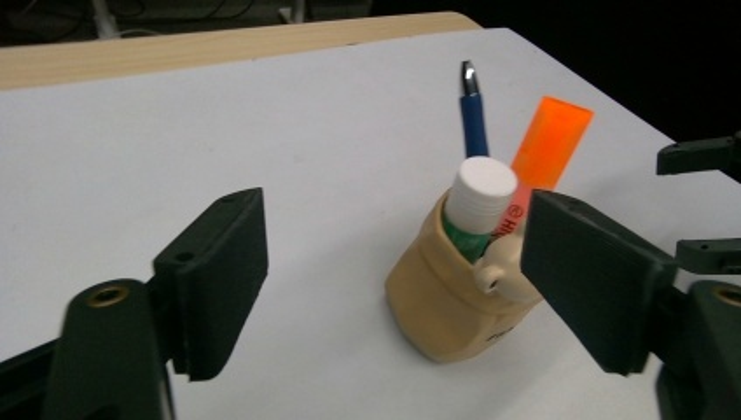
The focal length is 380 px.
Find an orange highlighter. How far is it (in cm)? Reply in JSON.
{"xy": [561, 118], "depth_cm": 17.2}
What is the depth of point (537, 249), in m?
0.101
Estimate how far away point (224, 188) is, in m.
0.261
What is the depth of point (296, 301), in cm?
21.9
